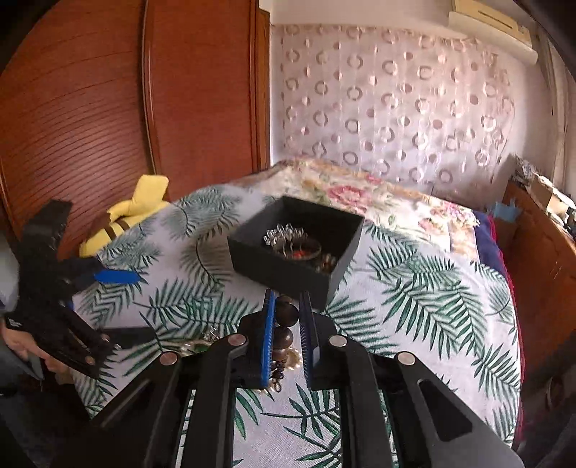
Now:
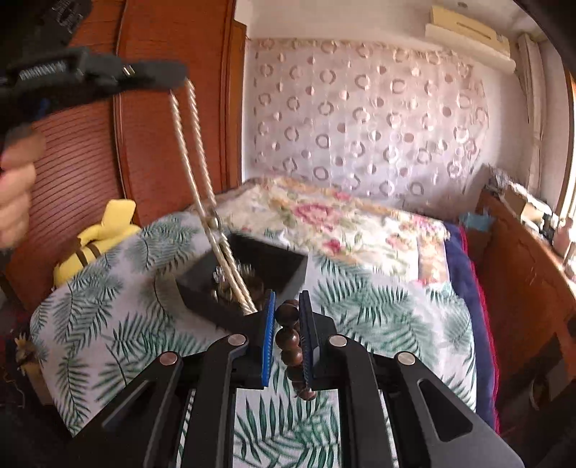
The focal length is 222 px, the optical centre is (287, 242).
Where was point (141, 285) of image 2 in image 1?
[181, 251]
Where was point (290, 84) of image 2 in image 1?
[317, 69]
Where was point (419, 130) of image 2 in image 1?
[448, 117]
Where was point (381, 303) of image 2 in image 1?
[431, 271]
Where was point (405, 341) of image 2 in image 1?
[457, 307]
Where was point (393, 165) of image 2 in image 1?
[422, 151]
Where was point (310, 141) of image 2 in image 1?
[340, 126]
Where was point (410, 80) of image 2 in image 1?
[437, 67]
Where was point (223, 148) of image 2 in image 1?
[254, 130]
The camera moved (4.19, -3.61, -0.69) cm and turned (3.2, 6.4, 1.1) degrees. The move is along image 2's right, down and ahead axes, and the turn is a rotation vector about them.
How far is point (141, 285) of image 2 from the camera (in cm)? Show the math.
Same point in image 1: (181, 251)
Lens distortion: too large to triangulate
Depth ≈ 30.1 cm
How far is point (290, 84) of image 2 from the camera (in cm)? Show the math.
Same point in image 1: (317, 69)
Lens distortion: too large to triangulate
Depth ≈ 172.4 cm
